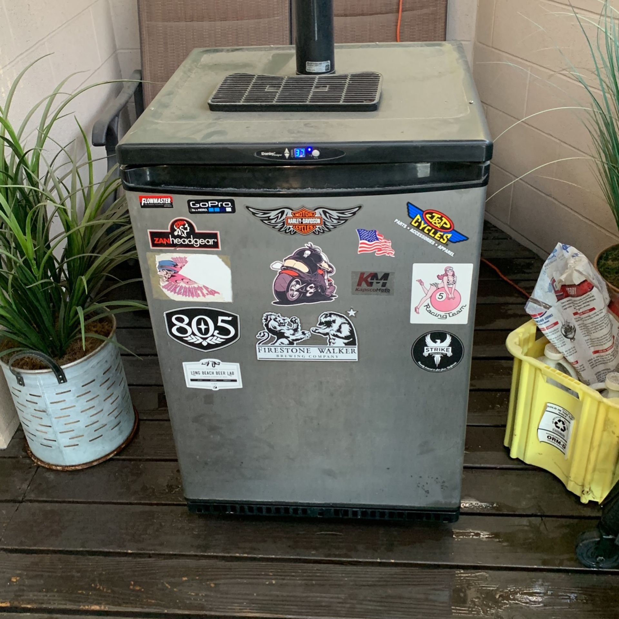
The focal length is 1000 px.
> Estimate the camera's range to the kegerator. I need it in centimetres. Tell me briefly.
It's 179 centimetres away.
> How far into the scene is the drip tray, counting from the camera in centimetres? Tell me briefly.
Roughly 185 centimetres.
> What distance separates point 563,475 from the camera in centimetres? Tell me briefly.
Looks like 222 centimetres.
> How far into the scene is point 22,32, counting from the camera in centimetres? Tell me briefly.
About 242 centimetres.
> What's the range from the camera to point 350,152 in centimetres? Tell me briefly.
Its depth is about 168 centimetres.
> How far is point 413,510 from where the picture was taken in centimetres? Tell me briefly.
Its depth is about 211 centimetres.
